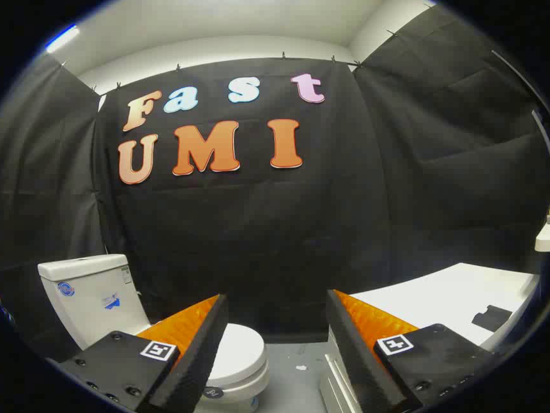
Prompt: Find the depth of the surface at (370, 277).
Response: 102.5 centimetres

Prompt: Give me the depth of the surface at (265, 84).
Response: 112.4 centimetres

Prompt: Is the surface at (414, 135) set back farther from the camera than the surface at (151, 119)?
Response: no

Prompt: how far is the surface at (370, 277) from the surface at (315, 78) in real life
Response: 145.6 centimetres

